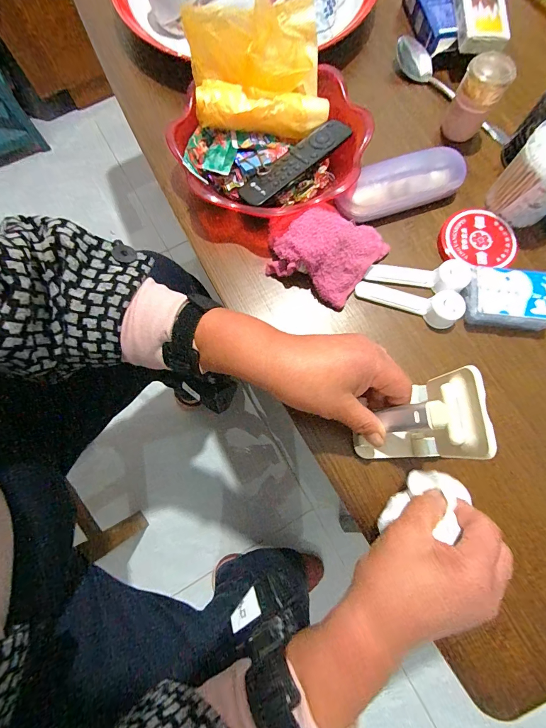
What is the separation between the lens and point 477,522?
0.805 feet

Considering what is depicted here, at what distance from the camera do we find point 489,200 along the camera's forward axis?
1.235 feet

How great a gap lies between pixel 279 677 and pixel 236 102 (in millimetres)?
519

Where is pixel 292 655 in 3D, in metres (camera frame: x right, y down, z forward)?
(0.014, 0.213, 0.239)

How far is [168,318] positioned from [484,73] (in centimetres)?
42.7

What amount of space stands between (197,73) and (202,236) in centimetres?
16.7

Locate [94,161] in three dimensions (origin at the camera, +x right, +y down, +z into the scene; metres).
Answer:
(-0.593, -0.668, 1.063)

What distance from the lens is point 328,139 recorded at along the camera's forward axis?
1.199 ft

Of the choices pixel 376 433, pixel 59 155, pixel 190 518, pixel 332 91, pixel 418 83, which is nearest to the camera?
pixel 376 433

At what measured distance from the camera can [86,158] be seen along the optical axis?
1.059 m

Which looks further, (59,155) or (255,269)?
(59,155)

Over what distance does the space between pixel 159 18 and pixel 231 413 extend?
718mm

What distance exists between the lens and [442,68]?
0.435 m

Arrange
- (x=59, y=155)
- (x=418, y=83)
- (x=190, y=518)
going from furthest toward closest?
(x=59, y=155) > (x=190, y=518) > (x=418, y=83)

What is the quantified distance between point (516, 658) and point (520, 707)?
0.104ft

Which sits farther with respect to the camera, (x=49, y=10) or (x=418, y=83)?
(x=49, y=10)

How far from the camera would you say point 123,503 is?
775 mm

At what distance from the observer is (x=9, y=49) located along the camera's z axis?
0.933m

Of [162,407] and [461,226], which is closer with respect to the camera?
[461,226]

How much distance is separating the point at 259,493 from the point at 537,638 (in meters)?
0.573

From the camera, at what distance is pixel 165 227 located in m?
1.263

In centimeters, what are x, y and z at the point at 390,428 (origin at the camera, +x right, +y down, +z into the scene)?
(9.9, 5.5, 27.8)

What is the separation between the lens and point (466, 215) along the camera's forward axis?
0.371m
